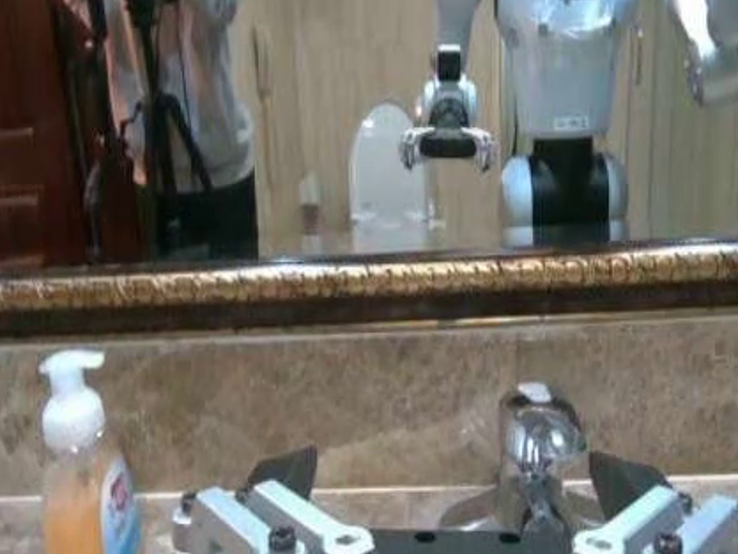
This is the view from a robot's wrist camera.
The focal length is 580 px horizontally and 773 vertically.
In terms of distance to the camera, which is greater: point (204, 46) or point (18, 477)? Point (204, 46)
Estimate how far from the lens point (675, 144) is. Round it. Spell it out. Two hundred fifty centimetres
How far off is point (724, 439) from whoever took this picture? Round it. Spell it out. Forty-eight centimetres
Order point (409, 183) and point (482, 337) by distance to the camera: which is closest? Point (482, 337)
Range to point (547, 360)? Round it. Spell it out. Fifty centimetres
